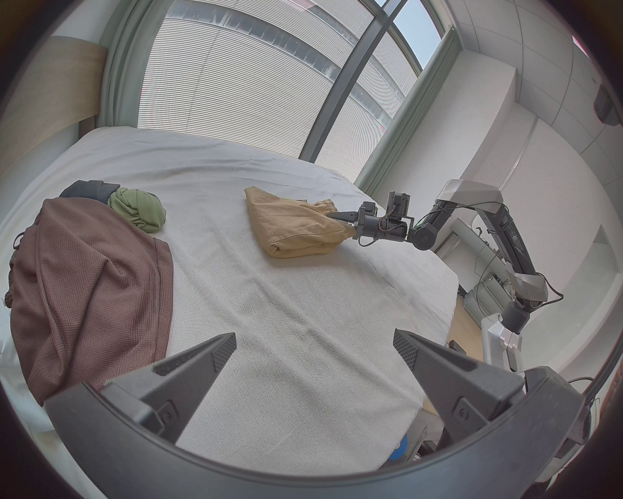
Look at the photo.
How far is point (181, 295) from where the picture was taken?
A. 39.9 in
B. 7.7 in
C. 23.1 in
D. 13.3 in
B
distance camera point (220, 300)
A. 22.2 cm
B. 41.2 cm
A
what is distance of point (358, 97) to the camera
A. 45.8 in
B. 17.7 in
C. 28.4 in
A
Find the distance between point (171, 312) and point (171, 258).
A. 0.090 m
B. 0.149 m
A
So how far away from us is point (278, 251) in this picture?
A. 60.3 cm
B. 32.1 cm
B
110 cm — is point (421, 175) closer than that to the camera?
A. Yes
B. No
B
